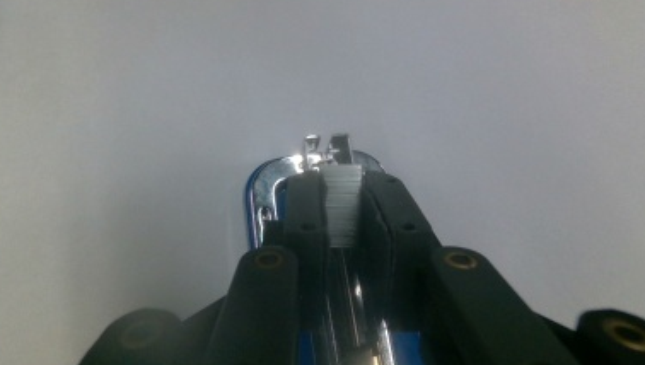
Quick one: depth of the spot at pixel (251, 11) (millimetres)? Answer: 181 millimetres.
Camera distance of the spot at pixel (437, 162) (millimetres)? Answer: 165 millimetres.
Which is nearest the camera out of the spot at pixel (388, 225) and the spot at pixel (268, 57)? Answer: The spot at pixel (388, 225).
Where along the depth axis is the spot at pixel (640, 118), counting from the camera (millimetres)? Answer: 184 millimetres.
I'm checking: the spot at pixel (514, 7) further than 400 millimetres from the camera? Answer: No.
